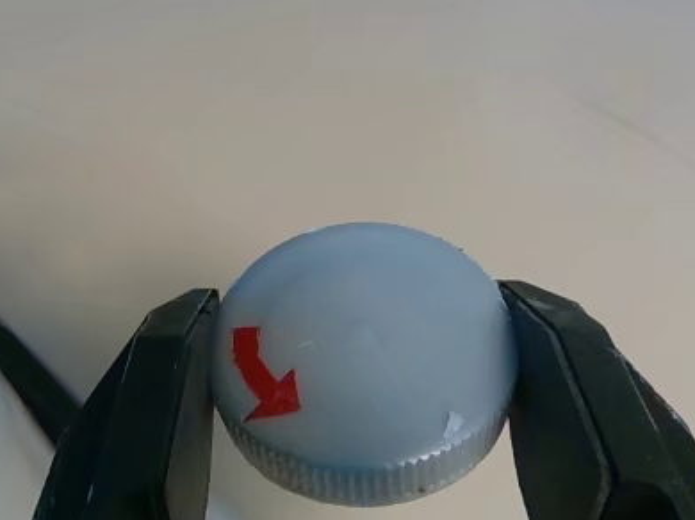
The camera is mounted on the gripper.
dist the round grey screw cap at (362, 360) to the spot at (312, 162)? 310mm
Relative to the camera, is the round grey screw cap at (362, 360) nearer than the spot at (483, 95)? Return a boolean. true
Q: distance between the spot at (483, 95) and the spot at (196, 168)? 198mm
